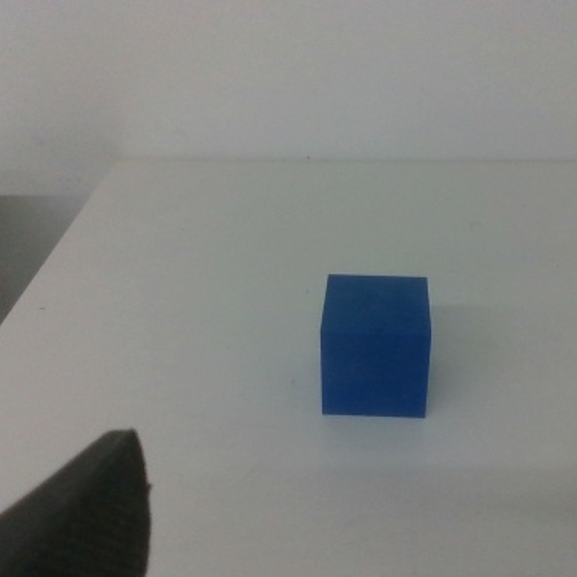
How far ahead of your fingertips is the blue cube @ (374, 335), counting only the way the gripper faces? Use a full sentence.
Projected onto the approach axis, the distance from the fingertips to the blue cube @ (374, 335) comes to 0.194 m.
